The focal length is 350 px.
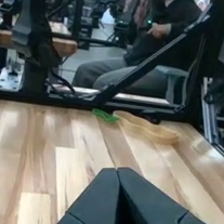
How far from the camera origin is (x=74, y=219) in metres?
0.070

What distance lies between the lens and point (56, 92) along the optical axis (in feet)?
2.509

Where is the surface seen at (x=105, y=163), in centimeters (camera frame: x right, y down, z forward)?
(-1.1, 8.1, 54.3)

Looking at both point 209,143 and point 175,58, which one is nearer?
point 209,143

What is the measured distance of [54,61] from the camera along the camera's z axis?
738 millimetres

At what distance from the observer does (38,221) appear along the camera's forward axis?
1.232ft

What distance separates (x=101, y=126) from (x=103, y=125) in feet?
0.034

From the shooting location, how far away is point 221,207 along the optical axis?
0.487 m

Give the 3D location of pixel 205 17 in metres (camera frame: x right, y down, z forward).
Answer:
(0.192, -0.196, 0.753)

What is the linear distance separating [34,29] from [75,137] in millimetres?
235

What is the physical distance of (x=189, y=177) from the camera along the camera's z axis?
0.557 meters

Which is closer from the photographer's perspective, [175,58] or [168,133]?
[168,133]

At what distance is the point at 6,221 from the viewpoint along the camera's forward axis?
364mm

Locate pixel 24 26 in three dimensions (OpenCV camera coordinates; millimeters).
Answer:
(-175, -169, 689)

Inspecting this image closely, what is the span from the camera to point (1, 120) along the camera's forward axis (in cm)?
62.2

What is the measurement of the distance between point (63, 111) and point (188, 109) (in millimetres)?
287

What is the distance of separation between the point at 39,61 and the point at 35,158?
26.8 centimetres

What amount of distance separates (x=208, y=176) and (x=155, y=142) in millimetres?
132

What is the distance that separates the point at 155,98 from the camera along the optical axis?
0.870 metres

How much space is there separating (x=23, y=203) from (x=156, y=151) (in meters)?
0.291
